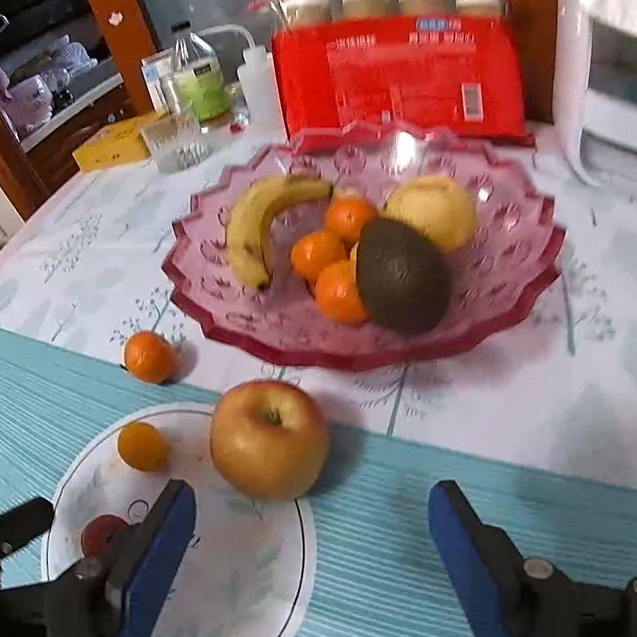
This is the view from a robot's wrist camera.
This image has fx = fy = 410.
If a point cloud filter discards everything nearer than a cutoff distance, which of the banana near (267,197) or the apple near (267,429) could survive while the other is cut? The banana
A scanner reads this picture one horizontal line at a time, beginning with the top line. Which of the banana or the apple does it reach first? The banana
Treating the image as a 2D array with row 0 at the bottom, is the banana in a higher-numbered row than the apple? Yes
